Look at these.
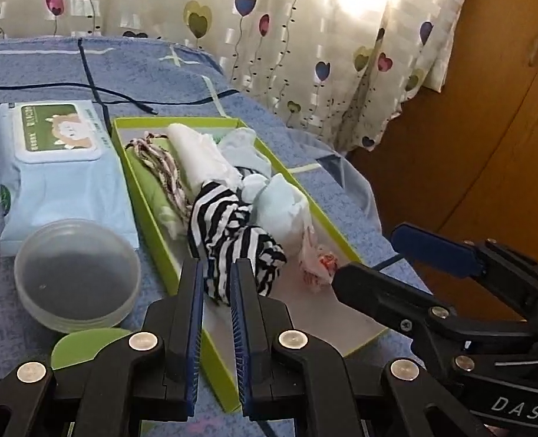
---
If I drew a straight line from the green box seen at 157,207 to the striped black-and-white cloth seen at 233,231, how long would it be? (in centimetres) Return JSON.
{"estimate_cm": 6.7}

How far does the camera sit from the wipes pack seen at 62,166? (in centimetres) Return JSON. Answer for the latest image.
{"estimate_cm": 20.6}

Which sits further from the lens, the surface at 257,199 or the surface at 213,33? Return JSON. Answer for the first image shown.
{"estimate": "surface at 213,33"}

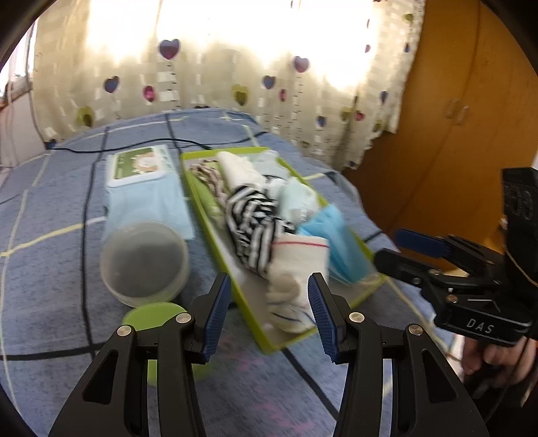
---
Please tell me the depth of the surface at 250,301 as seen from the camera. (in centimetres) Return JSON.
{"estimate_cm": 17.8}

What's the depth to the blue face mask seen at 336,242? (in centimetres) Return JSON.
{"estimate_cm": 18.9}

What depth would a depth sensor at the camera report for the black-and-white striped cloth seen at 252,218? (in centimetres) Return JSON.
{"estimate_cm": 18.7}

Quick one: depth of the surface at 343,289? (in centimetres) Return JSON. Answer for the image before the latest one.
{"estimate_cm": 15.1}

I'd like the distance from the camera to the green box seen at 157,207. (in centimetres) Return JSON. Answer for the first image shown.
{"estimate_cm": 27.1}

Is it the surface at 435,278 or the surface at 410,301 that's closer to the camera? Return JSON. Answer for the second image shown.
{"estimate": "surface at 435,278"}

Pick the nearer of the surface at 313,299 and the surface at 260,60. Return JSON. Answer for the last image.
{"estimate": "surface at 313,299"}

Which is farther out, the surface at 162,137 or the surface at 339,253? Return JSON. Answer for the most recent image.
{"estimate": "surface at 162,137"}

